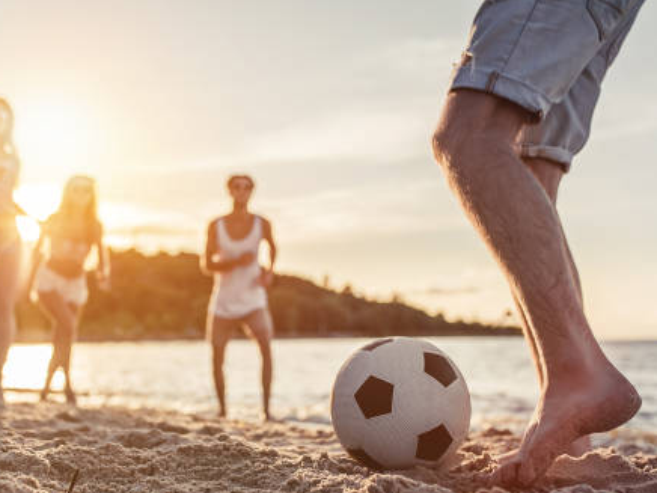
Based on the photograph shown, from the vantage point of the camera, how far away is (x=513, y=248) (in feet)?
7.51

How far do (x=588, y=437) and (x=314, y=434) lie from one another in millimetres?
2312

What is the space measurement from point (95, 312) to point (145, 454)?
6177cm

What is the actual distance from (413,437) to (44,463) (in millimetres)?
1408

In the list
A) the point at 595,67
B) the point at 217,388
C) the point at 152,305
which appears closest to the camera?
the point at 595,67

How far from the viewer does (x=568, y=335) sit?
2.27 m

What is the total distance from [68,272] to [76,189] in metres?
0.90

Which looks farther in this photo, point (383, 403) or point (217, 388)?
point (217, 388)

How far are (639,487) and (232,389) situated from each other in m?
10.2

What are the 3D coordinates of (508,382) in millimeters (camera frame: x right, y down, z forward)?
(3987, 3018, 16152)

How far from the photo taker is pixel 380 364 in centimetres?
307

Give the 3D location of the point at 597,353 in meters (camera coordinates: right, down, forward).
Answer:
(0.84, 0.34, 2.30)

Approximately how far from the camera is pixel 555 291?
2252mm

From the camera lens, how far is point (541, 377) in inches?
104

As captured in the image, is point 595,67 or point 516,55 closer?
point 516,55

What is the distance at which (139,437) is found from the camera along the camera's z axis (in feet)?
11.3

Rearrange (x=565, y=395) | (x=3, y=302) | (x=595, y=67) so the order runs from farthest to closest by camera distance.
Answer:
1. (x=3, y=302)
2. (x=595, y=67)
3. (x=565, y=395)

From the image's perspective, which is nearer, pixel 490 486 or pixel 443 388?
pixel 490 486

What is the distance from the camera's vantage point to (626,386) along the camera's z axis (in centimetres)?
228

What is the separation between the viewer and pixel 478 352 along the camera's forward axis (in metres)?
41.9

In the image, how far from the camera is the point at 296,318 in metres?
71.0

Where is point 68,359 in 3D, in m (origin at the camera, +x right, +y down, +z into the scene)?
(-2.77, 1.20, 7.47)

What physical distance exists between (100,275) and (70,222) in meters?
0.66
